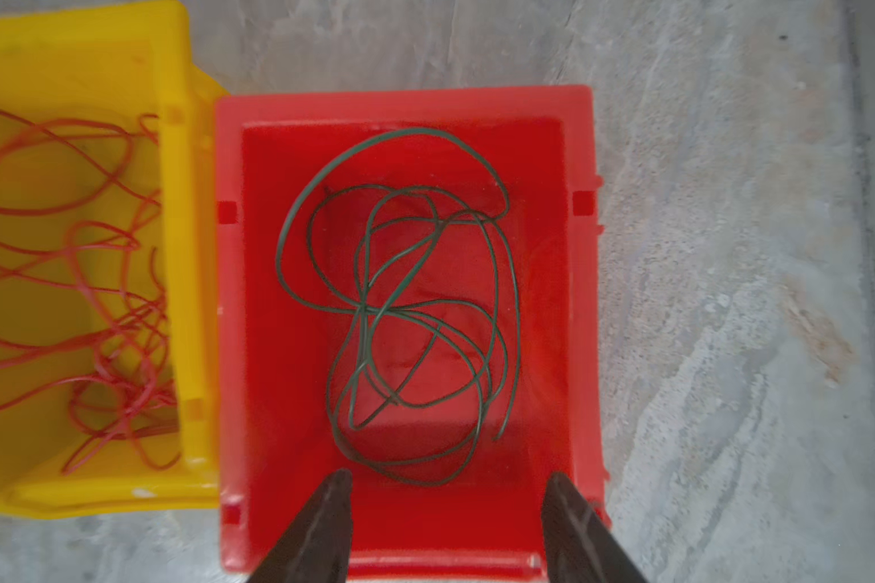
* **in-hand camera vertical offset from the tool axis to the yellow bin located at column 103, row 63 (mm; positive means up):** +89
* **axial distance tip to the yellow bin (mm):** 88
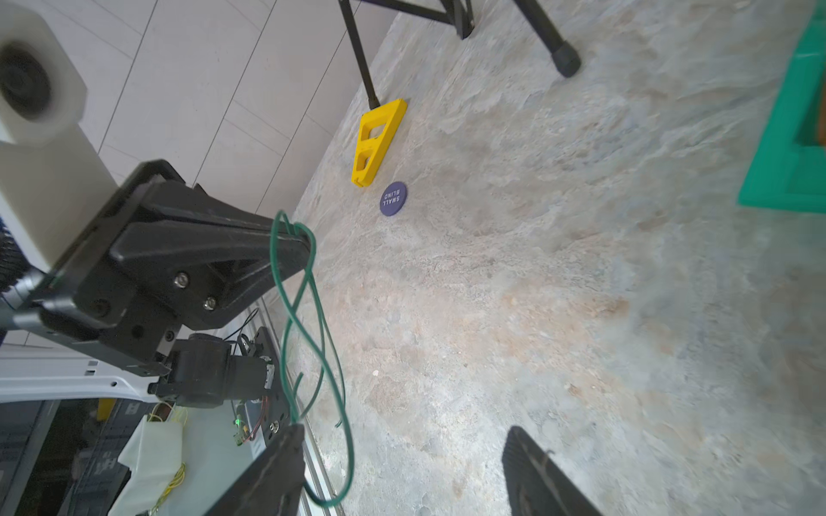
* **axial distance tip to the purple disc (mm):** 358
